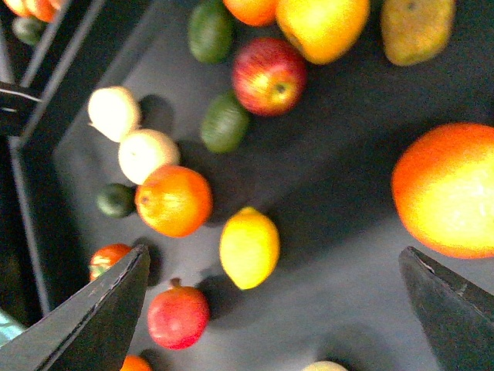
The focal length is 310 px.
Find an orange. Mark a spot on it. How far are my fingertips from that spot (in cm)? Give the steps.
Where the fingertips would meet: at (271, 258), depth ≈ 10.0 cm
Orange: at (443, 175), depth ≈ 20.1 cm
Ahead = object depth − fingertip depth = 20.1 − 10.0 = 10.1 cm
Right of the fingertips ≈ 12.2 cm
Down from the fingertips ≈ -3.1 cm
Straight-line distance = √(ahead² + right² + down²) = √(10.1² + 12.2² + (-3.1)²) = 16.1 cm
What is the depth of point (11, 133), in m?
0.664
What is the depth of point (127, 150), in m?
0.439
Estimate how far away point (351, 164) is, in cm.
31.9
